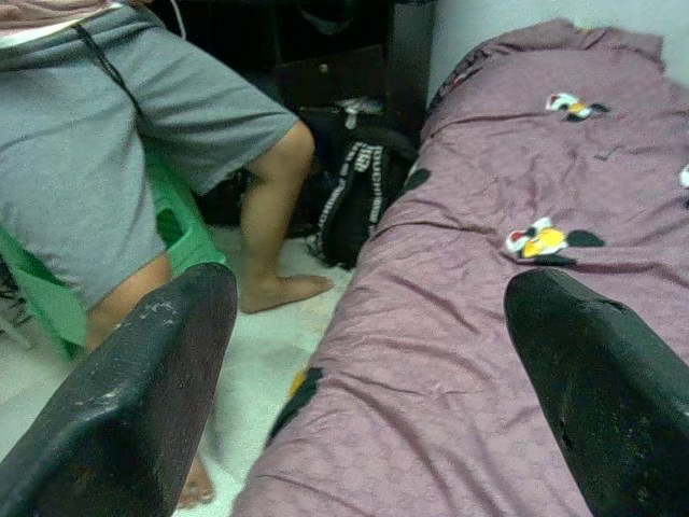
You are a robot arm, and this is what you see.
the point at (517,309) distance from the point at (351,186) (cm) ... 101
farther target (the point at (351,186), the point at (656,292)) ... point at (351,186)
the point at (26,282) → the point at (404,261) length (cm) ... 75
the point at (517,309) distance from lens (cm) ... 10
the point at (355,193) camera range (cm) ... 109
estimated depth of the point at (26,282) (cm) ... 86
